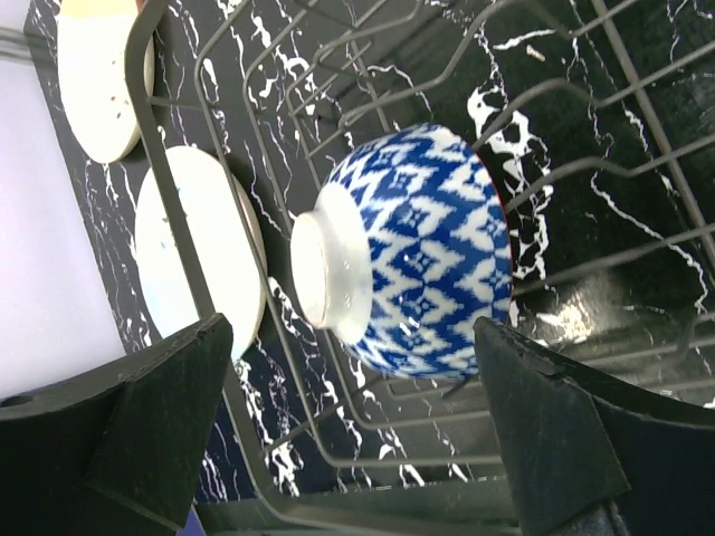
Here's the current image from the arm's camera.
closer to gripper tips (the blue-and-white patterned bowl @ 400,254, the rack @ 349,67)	blue-and-white patterned bowl
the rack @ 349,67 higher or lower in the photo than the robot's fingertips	higher
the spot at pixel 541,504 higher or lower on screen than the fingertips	lower
